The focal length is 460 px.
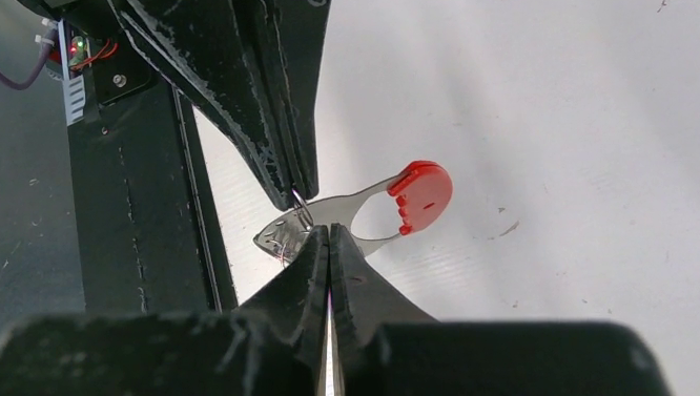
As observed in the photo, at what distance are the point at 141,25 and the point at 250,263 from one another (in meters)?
0.295

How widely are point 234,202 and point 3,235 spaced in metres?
0.278

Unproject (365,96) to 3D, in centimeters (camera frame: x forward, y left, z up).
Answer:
(40.6, -1.3, 9.2)

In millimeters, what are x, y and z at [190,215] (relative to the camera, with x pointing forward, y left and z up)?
(424, 151, -17)

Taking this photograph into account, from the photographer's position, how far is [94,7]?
17.85 inches

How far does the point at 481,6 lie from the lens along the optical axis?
39.7 cm

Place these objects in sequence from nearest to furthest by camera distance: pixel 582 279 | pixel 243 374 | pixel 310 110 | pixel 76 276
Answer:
pixel 243 374
pixel 310 110
pixel 582 279
pixel 76 276

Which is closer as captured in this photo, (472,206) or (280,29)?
(280,29)

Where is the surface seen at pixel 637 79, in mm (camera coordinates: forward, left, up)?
(354, -223, 92)

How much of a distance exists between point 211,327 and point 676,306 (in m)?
0.376

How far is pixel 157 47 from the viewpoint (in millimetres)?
133

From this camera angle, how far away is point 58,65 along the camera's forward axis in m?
0.507

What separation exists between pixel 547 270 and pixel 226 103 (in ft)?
0.986

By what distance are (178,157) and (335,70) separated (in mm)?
176

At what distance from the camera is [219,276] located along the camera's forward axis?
40.9 cm

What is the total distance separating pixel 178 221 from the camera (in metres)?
0.426

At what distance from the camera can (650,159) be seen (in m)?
0.341

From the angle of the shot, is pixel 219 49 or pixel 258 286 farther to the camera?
pixel 258 286

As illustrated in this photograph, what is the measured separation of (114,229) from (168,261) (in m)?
0.073

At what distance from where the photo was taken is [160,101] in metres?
0.459

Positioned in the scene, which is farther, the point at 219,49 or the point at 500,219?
the point at 500,219

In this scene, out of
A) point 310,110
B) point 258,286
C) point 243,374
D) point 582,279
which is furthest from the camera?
point 258,286

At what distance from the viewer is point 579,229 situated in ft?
1.126
